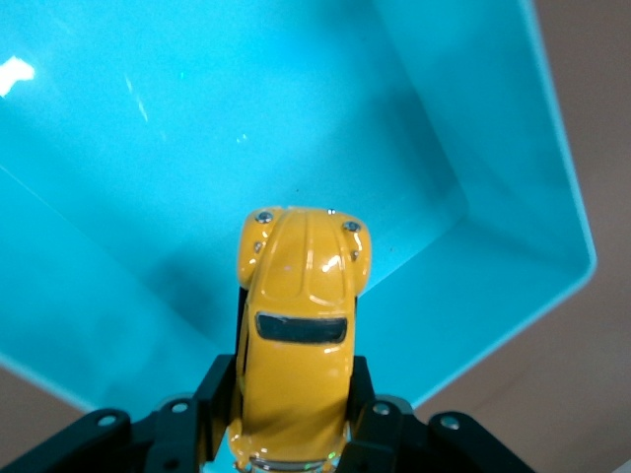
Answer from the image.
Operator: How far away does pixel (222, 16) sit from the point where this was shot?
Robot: 20.8 cm
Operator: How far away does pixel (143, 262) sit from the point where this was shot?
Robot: 24.9 cm
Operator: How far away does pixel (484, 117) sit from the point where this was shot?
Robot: 21.4 cm
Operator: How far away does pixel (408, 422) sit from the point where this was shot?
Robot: 11.6 cm
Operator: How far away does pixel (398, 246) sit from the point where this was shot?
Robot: 30.8 cm
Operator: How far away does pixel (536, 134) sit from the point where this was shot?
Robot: 18.8 cm
